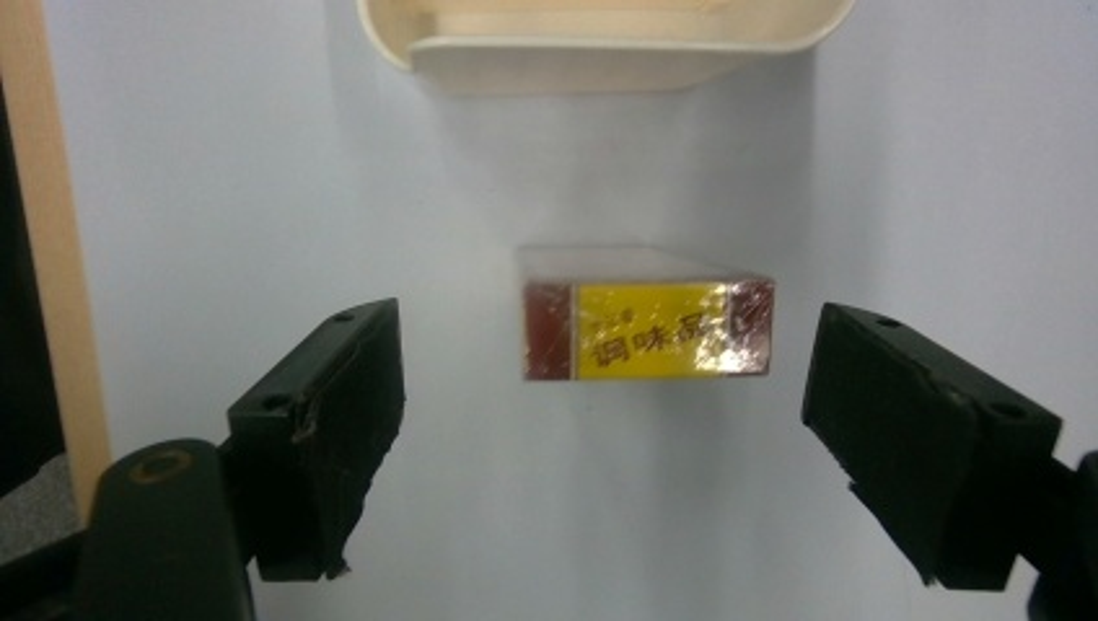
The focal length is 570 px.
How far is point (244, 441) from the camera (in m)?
0.064
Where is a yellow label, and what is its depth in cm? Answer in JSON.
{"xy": [653, 327], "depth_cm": 13.1}
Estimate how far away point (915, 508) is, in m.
0.074
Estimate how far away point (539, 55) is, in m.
0.158
